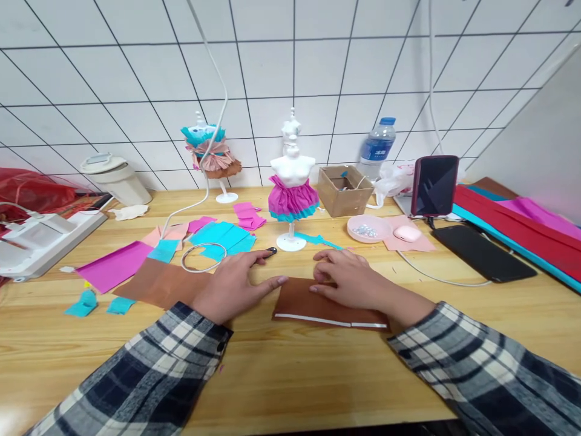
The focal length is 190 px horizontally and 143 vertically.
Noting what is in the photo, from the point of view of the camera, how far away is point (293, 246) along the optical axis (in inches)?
15.32

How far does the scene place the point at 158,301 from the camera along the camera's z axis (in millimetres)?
293

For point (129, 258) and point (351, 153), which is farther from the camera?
point (351, 153)

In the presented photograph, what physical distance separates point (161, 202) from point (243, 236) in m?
0.312

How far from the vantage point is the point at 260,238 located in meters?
0.408

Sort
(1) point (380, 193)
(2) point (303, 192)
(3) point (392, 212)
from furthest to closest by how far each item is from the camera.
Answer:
(1) point (380, 193)
(3) point (392, 212)
(2) point (303, 192)

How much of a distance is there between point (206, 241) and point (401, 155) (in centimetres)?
59.9

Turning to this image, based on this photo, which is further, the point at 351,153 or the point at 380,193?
the point at 351,153

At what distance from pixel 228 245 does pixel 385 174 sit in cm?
47.1

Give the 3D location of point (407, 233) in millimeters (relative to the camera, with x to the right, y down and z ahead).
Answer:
(246, 43, 404)

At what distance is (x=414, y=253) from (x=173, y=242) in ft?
1.608

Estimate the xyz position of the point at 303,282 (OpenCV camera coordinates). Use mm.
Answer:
(22, 147, 321)

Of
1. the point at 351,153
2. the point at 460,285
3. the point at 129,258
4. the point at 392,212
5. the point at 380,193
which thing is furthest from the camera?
the point at 351,153

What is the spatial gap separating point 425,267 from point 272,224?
32.2 cm

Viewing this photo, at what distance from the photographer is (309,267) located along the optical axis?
0.346 m

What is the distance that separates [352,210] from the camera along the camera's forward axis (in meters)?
0.449

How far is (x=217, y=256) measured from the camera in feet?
1.206

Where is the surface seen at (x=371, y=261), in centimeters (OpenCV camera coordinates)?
(15.3, 11.0, 35.8)

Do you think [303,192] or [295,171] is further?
[303,192]

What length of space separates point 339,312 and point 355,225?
229 millimetres

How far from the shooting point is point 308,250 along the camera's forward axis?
0.383 metres

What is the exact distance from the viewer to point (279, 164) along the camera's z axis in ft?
0.762

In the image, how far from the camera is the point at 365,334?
0.254m
